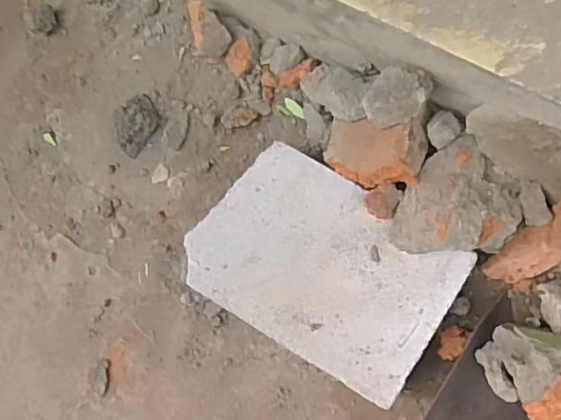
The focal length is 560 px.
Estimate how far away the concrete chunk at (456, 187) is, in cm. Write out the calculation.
Edges: (391, 219), (522, 219)
Real size ≈ 13.7 cm
Apparent size = 522 − 391 = 131 px
Depth = focal length × real size / apparent size = 560 × 13.7 / 131 = 58.6 cm
